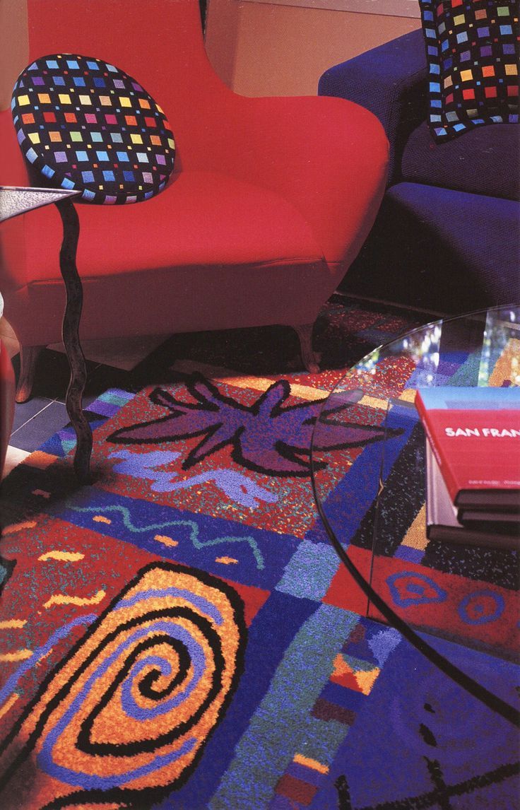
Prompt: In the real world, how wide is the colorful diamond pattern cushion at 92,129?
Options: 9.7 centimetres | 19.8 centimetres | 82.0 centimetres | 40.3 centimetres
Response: 40.3 centimetres

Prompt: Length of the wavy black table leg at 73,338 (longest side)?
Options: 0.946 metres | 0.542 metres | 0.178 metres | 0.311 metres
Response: 0.542 metres

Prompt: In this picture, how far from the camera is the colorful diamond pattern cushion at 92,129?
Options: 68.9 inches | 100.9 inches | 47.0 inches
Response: 100.9 inches

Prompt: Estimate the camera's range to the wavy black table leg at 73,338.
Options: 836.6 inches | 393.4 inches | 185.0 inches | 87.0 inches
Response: 87.0 inches

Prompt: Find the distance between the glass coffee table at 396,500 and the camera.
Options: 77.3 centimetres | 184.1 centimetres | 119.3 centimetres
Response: 184.1 centimetres

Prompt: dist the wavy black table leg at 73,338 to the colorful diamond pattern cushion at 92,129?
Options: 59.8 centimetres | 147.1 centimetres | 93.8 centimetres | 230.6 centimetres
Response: 59.8 centimetres

